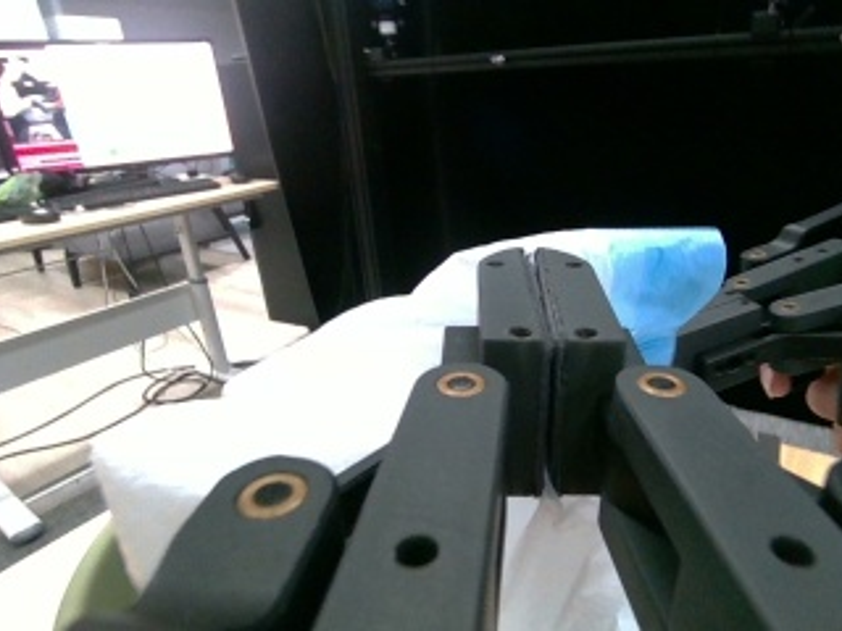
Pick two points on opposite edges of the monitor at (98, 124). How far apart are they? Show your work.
Physical size ≈ 34.7 cm
Edges: (98, 43), (98, 169)
Apparent size = 169 − 43 = 126 px
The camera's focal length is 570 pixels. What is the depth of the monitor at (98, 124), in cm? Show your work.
Distance from the camera = focal length × physical size ÷ apparent size = 570 × 34.7 ÷ 126 = 157.0 cm
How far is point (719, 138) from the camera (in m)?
1.157
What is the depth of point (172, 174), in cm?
181.0
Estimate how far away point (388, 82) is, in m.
1.581
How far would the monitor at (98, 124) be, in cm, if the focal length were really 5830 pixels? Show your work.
Distance from the camera = focal length × physical size ÷ apparent size = 5830 × 34.7 ÷ 126 = 1605.6 cm
